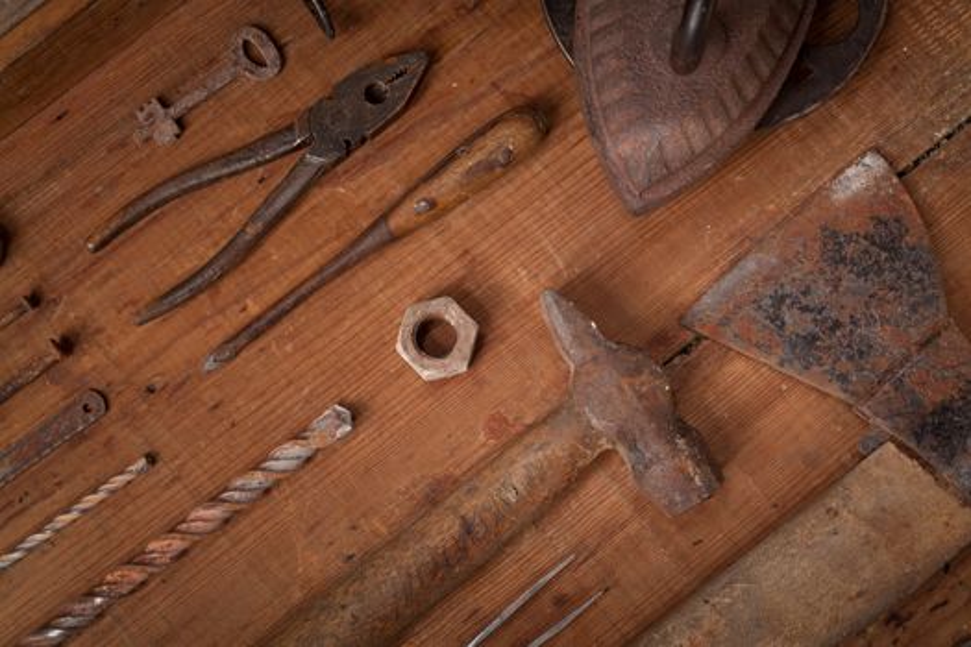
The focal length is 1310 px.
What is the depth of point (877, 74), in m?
0.633
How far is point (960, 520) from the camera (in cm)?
59.4
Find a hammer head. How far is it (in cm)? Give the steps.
Position in the image: (631, 409)
Opposite edges: (544, 292), (700, 501)
Size in pixels = √((700 − 544)² + (501 − 292)²) = 261 px
True size ≈ 11.8 cm
Distance = focal length × true size ÷ size in pixels = 1310 × 11.8 ÷ 261 = 59.2 cm
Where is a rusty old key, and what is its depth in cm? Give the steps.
Position in the image: (233, 65)
Opposite edges: (135, 137), (272, 41)
Size in pixels = √((272 − 135)² + (137 − 41)²) = 167 px
True size ≈ 8.2 cm
Distance = focal length × true size ÷ size in pixels = 1310 × 8.2 ÷ 167 = 64.3 cm
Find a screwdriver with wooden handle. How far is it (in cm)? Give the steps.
Position in the image: (411, 211)
Opposite edges: (204, 366), (540, 115)
Size in pixels = √((540 − 204)² + (366 − 115)²) = 419 px
True size ≈ 19.8 cm
Distance = focal length × true size ÷ size in pixels = 1310 × 19.8 ÷ 419 = 61.9 cm
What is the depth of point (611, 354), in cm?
59.4
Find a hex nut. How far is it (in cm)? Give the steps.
Position in the image: (457, 350)
Opposite edges: (435, 379), (437, 298)
Size in pixels = √((437 − 435)² + (379 − 298)²) = 81 px
True size ≈ 3.9 cm
Distance = focal length × true size ÷ size in pixels = 1310 × 3.9 ÷ 81 = 63.1 cm
